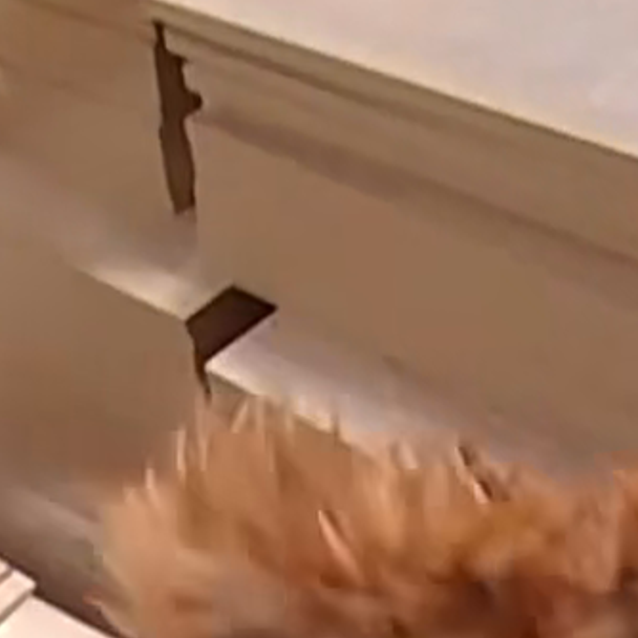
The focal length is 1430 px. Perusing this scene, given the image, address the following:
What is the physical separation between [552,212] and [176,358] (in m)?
0.342

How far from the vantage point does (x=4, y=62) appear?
112.3 cm

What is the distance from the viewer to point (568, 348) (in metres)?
0.806

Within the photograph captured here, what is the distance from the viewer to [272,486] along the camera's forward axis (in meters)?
0.642

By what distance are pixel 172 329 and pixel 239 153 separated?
0.476 feet

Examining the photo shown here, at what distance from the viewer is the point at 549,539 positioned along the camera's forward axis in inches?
22.82

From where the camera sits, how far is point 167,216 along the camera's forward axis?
113.6 cm

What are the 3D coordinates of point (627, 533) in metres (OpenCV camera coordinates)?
(0.128, 0.089, 0.587)

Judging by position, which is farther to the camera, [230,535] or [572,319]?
[572,319]

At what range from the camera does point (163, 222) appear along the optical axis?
1140 mm

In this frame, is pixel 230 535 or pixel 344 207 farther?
pixel 344 207

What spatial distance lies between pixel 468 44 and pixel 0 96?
52.6cm

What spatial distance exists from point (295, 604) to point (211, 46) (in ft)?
1.209

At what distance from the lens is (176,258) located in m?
1.001

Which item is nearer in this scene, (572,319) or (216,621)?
(216,621)

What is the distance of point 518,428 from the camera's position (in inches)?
34.18

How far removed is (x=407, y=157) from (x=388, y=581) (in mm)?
270

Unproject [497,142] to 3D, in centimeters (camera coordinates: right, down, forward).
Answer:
(9.2, -9.1, 73.0)

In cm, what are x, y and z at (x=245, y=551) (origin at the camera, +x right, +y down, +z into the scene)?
(-3.3, 10.4, 64.3)

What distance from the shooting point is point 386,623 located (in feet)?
1.967

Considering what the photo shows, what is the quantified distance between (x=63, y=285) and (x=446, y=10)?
381 mm

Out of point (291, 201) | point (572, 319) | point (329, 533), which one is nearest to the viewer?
point (329, 533)

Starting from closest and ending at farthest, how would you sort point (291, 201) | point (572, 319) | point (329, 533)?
point (329, 533) → point (572, 319) → point (291, 201)
